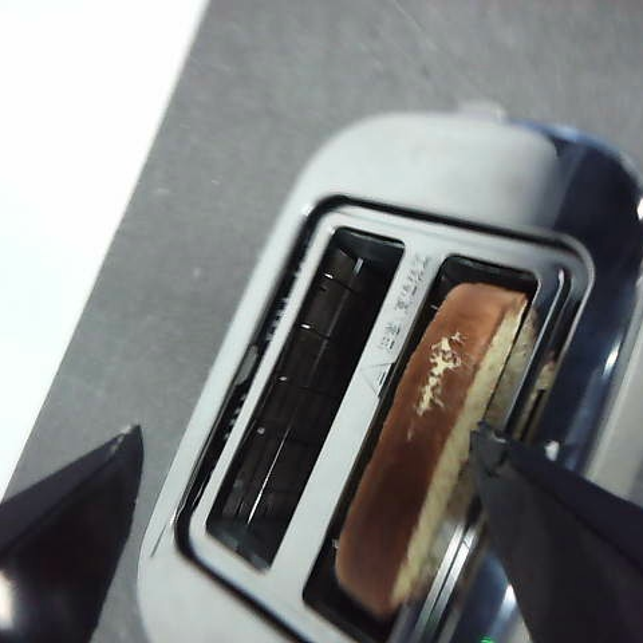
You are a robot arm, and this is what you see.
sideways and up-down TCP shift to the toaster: right 4.3 cm, then up 2.9 cm
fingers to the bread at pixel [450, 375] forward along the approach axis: 3.1 cm
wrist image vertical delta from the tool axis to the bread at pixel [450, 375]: up 0.2 cm
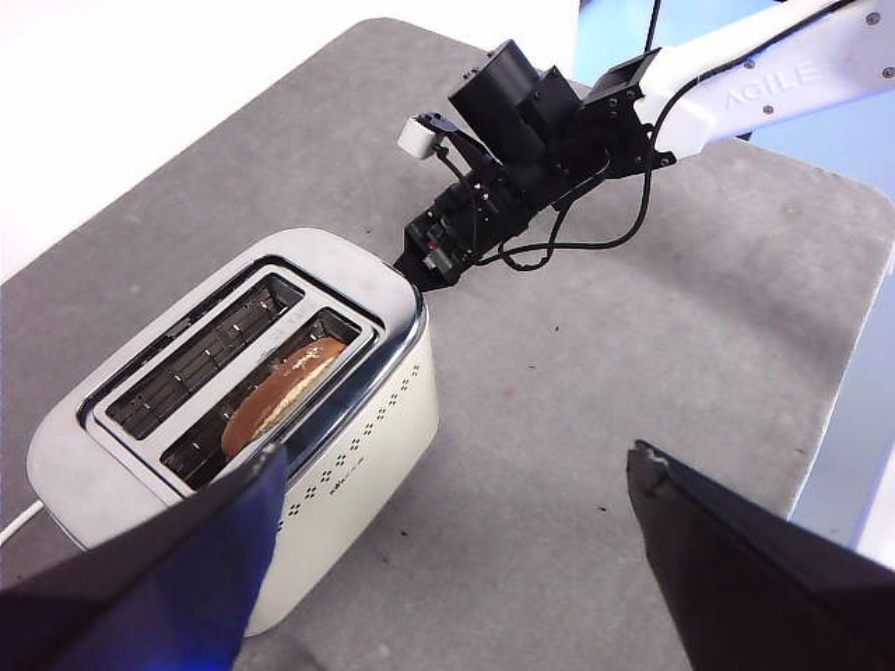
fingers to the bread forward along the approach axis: 23.6 cm
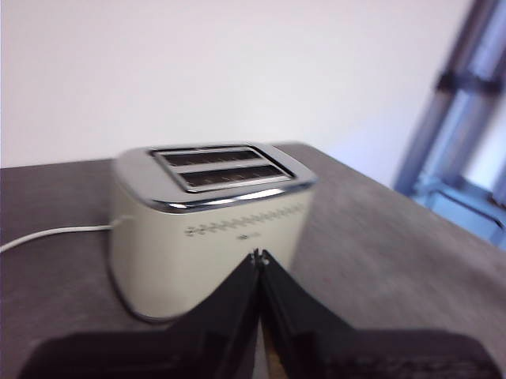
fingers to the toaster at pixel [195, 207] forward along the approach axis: 22.2 cm
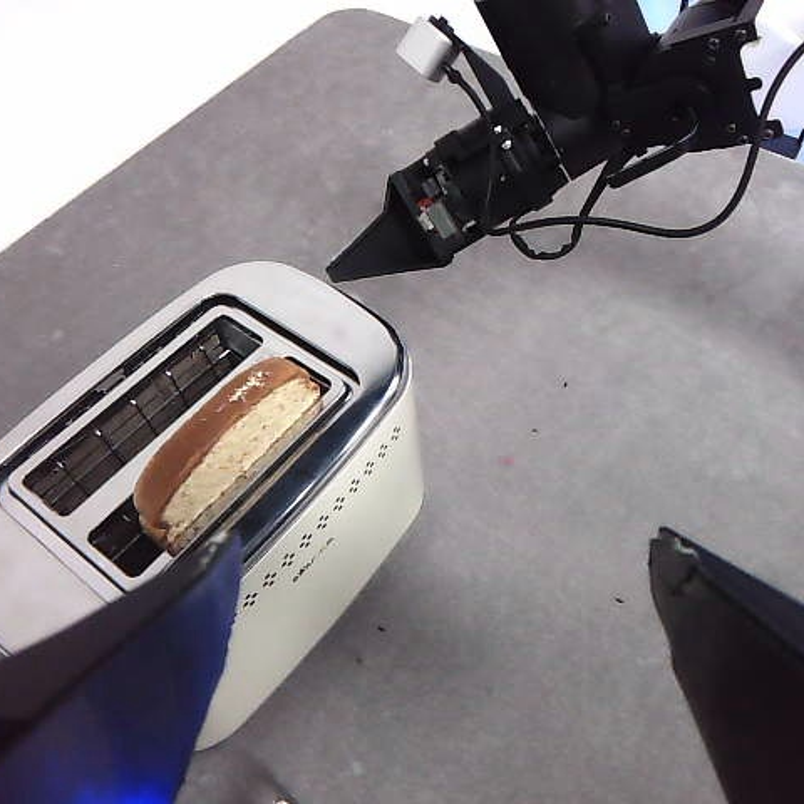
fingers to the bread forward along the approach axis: 18.9 cm
